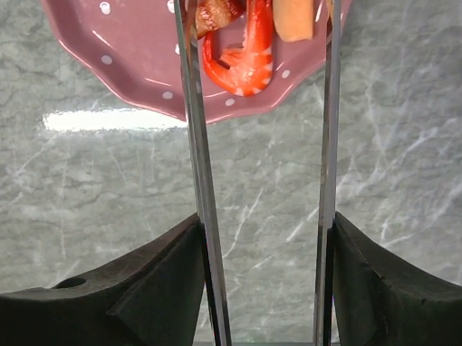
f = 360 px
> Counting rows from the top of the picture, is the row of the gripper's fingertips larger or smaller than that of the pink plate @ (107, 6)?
Larger.
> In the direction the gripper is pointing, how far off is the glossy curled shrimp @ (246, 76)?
118 millimetres.
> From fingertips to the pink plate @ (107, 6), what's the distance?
182 millimetres.
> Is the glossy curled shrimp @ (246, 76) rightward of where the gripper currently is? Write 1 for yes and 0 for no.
0
